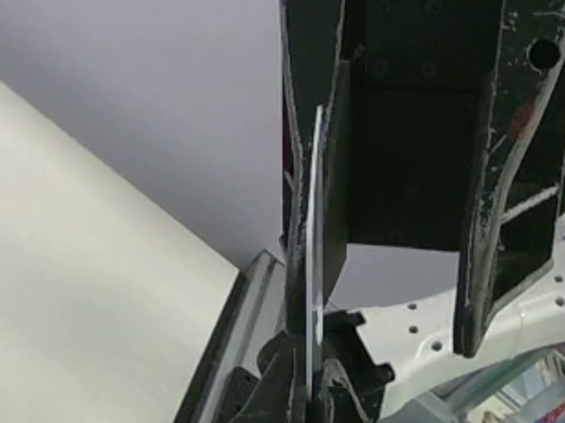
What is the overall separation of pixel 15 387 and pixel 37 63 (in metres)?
0.409

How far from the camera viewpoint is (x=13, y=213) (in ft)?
1.942

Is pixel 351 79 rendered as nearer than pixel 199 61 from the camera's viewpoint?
Yes

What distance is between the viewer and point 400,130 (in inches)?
8.76

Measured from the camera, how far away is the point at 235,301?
0.722 meters

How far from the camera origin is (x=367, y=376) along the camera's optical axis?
458mm

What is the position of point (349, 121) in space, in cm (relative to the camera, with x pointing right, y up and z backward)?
(2.0, 2.6, -21.2)

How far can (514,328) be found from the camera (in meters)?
0.477

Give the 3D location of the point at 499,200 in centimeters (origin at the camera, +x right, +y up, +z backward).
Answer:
(5.1, 0.2, -16.6)

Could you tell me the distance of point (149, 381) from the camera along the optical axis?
1.816ft

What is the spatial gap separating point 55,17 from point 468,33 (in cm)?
61.9

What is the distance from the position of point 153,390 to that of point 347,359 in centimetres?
17.1

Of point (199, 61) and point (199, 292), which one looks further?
point (199, 61)

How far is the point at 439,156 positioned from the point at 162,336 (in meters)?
0.428

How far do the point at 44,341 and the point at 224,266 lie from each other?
26.5 centimetres

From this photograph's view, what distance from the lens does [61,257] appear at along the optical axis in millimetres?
592

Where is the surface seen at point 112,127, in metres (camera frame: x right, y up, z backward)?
(-0.181, 0.088, -0.781)

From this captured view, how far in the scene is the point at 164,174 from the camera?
2.611ft

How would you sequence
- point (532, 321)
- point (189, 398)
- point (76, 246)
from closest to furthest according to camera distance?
point (532, 321)
point (189, 398)
point (76, 246)

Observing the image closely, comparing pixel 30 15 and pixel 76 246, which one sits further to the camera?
pixel 30 15

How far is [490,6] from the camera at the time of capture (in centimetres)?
20.7

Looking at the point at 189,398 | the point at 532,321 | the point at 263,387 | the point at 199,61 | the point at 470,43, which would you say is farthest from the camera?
the point at 199,61

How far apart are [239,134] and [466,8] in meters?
0.568
